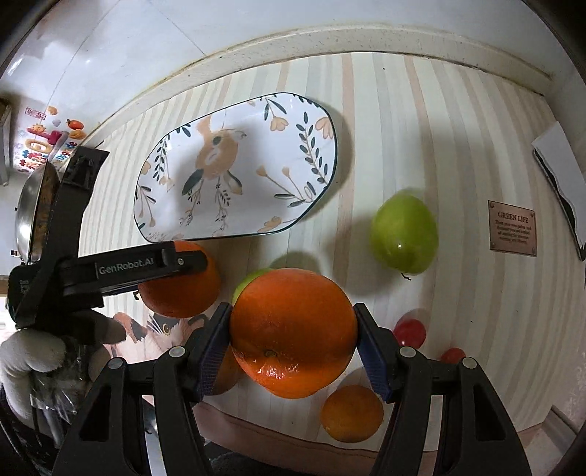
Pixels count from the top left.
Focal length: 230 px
larger camera distance the green fruit at (404, 234) or the point at (107, 270): the green fruit at (404, 234)
the point at (405, 313) depth from viewpoint: 17.3 cm
range to the point at (375, 105): 19.5 cm
the point at (403, 285) depth value: 17.6 cm
